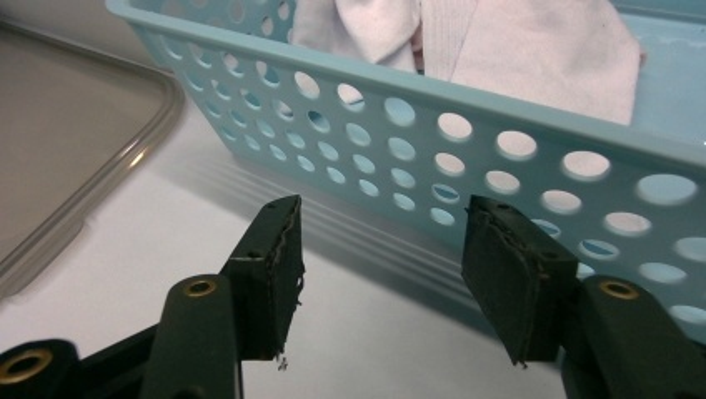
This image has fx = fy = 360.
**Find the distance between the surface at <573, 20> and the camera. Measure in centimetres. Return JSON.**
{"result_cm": 16.9}

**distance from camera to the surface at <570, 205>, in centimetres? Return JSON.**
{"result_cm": 9.1}

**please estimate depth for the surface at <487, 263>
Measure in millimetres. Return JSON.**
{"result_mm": 86}

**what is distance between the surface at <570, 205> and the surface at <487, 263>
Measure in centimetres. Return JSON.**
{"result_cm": 2.7}

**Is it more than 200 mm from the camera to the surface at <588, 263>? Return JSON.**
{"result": false}

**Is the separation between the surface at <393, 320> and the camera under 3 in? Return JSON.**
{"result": false}

